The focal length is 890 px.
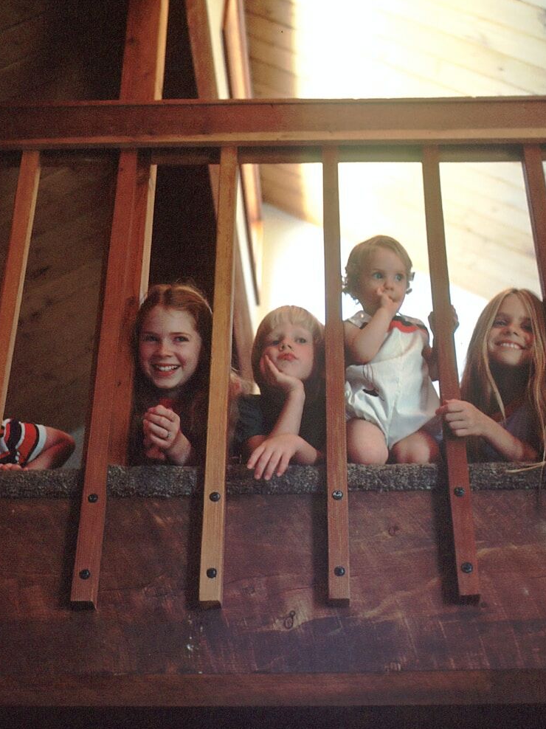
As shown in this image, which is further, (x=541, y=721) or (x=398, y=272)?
(x=398, y=272)

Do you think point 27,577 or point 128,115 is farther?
point 128,115

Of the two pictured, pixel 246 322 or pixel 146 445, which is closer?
pixel 146 445

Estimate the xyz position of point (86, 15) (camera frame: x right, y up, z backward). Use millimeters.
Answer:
(-583, 1093, -2790)

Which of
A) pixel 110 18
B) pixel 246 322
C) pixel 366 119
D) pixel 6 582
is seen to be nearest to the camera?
pixel 6 582

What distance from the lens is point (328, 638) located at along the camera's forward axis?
1.36 m

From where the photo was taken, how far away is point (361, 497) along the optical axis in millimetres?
1453

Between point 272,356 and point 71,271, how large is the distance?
1.90 meters

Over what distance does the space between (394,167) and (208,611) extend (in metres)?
3.52

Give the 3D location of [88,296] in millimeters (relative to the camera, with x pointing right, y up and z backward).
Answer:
(-760, 282, -3689)

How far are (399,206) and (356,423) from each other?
328 centimetres

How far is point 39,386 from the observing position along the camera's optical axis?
387cm

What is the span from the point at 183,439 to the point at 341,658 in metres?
0.47

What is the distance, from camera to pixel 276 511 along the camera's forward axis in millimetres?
1445

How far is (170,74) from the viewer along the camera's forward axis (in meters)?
2.76

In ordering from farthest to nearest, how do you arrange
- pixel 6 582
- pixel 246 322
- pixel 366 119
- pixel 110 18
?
pixel 246 322 > pixel 110 18 > pixel 366 119 > pixel 6 582

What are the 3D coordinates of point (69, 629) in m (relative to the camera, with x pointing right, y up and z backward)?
(-0.31, -0.41, -1.38)

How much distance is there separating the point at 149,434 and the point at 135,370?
18 cm

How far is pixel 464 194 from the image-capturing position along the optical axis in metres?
4.24

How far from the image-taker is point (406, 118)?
1775 mm

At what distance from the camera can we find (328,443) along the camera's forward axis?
1.46 m

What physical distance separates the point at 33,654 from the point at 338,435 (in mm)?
582

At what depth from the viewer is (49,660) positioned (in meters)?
1.36
